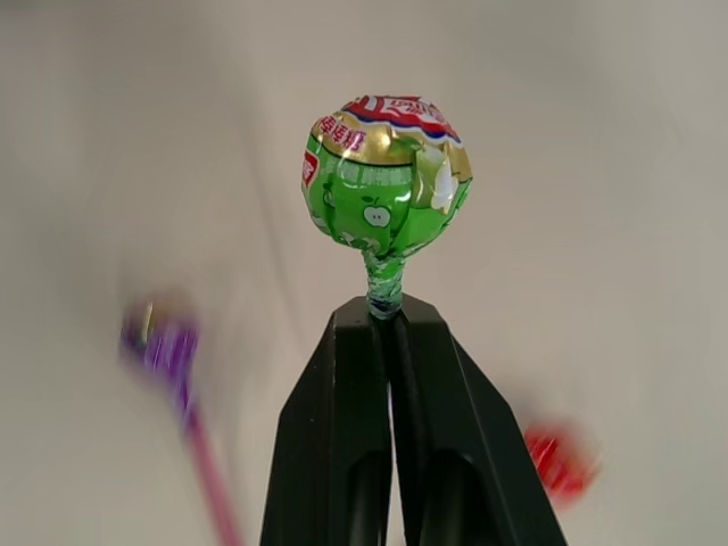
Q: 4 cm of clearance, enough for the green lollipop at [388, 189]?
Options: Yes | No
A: Yes
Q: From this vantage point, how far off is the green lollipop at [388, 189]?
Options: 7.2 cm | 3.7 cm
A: 7.2 cm
